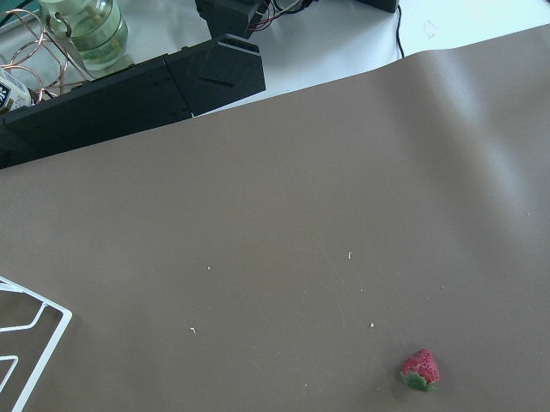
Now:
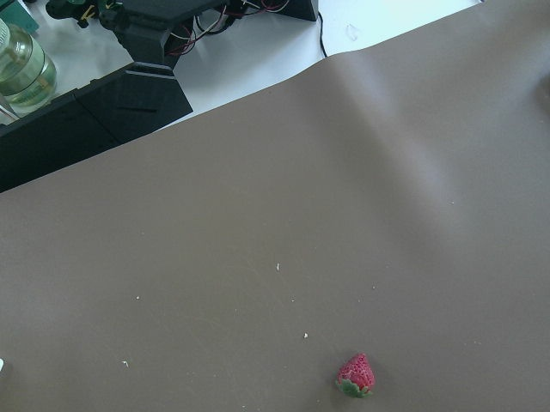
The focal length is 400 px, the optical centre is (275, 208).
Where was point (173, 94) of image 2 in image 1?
[253, 71]
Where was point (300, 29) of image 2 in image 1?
[377, 19]
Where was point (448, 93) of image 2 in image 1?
[534, 103]
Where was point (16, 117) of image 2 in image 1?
[88, 74]
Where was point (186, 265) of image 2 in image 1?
[258, 242]
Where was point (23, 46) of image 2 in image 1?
[103, 3]
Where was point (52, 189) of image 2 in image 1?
[129, 151]
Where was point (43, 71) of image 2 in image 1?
[117, 31]
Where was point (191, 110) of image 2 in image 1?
[264, 88]
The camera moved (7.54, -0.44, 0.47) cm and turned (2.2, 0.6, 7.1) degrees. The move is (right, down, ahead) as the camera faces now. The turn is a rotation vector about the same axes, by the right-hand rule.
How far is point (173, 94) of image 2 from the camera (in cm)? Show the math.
In image 1: (253, 71)
Lens distortion: small
Without the rotation = (253, 71) rotated by (-2.2, -0.6, -7.1) degrees = (233, 92)
Disparity in x = 233 - 173 = 60 px
Pixels from centre = 233 - 275 = -42 px
Depth = (focal length * move right - pixels from centre * move ahead) / disparity = (400 * 7.54 - (-42) * 0.47) / 60 = (3016 - (-19.74)) / 60 = 3035.74 / 60 = 50.6 cm
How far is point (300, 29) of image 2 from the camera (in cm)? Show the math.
In image 1: (377, 19)
Lens distortion: small
Without the rotation = (377, 19) rotated by (-2.2, -0.6, -7.1) degrees = (348, 27)
Disparity in x = 348 - 300 = 48 px
Pixels from centre = 348 - 275 = 73 px
Depth = (focal length * move right - pixels from centre * move ahead) / disparity = (400 * 7.54 - 73 * 0.47) / 48 = (3016 - 34.31) / 48 = 2981.69 / 48 = 62.1 cm
